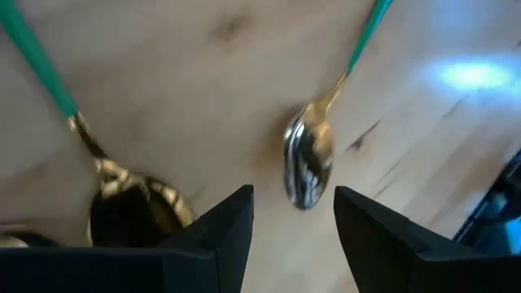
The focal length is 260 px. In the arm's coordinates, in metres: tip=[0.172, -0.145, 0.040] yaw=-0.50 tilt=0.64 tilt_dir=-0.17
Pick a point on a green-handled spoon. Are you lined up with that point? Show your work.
Green-handled spoon: at (313, 146)
Going straight down, the gripper lands at: (234, 173)
Gap right in the picture ≈ 0.035 m
Gap up in the picture ≈ 0.016 m
Picture right, in the arm's axes = (cos(yaw), sin(yaw)) = (cos(-0.50), sin(-0.50)) = (0.878, -0.479)
Picture up, in the arm's axes = (-sin(yaw), cos(yaw)) = (0.479, 0.878)
Move = gap right × picture right + gap up × picture up = 0.035 × (0.878, -0.479) + 0.016 × (0.479, 0.878) = (0.038, -0.003) m
Target = tip + move = (0.172, -0.145) + (0.038, -0.003) = (0.210, -0.148) m
Length of the move = √(0.038² + (-0.003)²) = 0.038 m
Lined up (within 0.02 m)? 0.038 ≥ 0.02, so no
